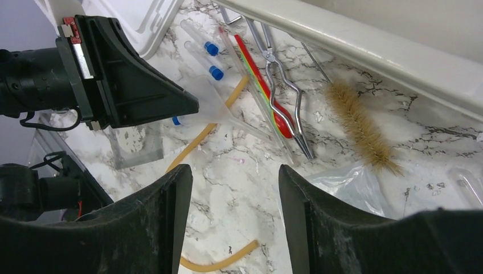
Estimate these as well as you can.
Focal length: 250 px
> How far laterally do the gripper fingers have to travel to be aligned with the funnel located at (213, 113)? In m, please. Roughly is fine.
I'd say 0.03m to the left.
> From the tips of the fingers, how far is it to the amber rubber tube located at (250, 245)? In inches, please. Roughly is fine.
Something like 6in.
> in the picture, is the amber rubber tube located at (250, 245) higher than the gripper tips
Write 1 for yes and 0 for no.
0.
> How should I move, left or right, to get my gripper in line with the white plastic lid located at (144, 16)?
I'd say left.
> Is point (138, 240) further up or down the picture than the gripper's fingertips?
Point (138, 240) is further down in the picture.
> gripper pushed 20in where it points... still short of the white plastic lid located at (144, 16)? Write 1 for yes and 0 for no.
0
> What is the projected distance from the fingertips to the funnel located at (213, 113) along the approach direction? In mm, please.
147mm or so.
